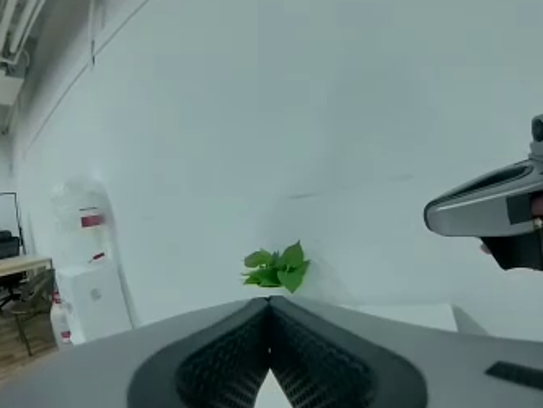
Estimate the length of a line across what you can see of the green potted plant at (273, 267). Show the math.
Physical size ≈ 16.8 cm
Edges: (245, 267), (309, 267)
Size in pixels = 309 − 245 = 64 px
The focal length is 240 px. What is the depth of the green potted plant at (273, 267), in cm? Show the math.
Depth = focal length × physical size ÷ size in pixels = 240 × 16.8 ÷ 64 = 63.0 cm
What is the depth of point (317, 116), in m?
0.641
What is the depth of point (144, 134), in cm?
103.8
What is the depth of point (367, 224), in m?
0.582
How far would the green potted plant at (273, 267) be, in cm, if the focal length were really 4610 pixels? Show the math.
Depth = focal length × physical size ÷ size in pixels = 4610 × 16.8 ÷ 64 = 1210.1 cm
